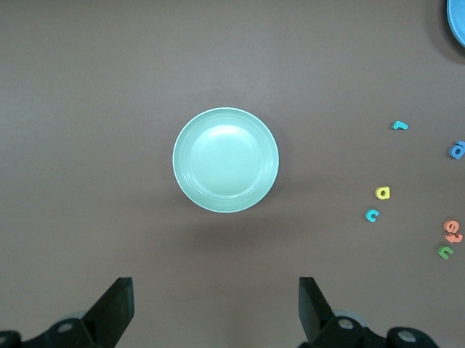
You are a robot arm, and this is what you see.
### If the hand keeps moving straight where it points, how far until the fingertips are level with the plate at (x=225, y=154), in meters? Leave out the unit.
0.386

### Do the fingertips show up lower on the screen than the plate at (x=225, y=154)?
yes

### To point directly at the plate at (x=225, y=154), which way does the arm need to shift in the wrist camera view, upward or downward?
up

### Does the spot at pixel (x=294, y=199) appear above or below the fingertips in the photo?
above

